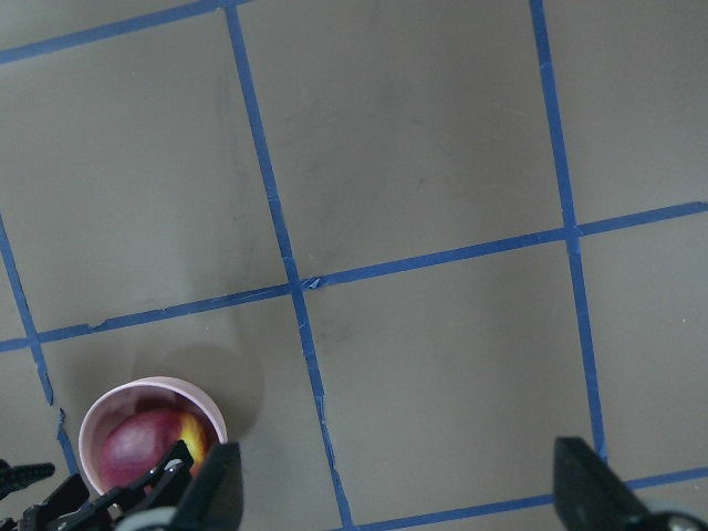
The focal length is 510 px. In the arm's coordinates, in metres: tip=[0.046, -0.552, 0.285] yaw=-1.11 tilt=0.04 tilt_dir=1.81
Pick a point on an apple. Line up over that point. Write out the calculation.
Apple: at (136, 445)
Spot straight below the gripper: (385, 302)
Error right in the image ≈ -0.202 m
Error up in the image ≈ -0.104 m
Image right, in the arm's axes = (cos(yaw), sin(yaw)) = (cos(-1.11), sin(-1.11)) = (0.445, -0.896)
Image up, in the arm's axes = (-sin(yaw), cos(yaw)) = (0.896, 0.445)
Move = error right × image right + error up × image up = -0.202 × (0.445, -0.896) + (-0.104) × (0.896, 0.445) = (-0.183, 0.135) m
Goal = tip + move = (0.046, -0.552) + (-0.183, 0.135) = (-0.137, -0.417) m
Length of the move = √((-0.183)² + 0.135²) = 0.227 m
Lined up already (within 0.02 m)? 0.227 ≥ 0.02, so no
